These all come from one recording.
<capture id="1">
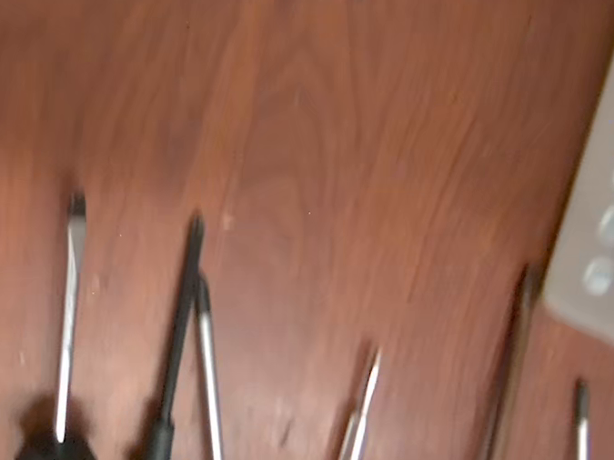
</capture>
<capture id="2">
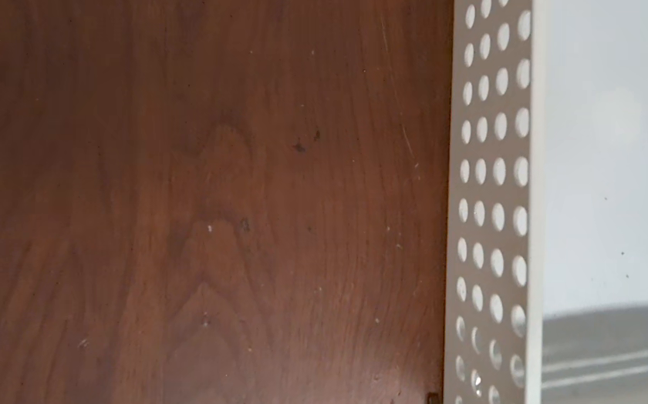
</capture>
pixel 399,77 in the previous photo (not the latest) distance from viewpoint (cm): 22.5
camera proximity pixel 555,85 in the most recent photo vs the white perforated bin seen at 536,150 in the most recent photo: white perforated bin seen at 536,150 in the most recent photo
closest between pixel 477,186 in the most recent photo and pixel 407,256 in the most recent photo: pixel 477,186 in the most recent photo
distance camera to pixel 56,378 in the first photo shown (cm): 19.8
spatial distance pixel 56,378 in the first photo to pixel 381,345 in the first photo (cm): 11.4
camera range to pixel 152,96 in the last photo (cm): 21.0
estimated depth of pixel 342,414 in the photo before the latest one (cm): 24.0
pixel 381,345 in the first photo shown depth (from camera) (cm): 24.0
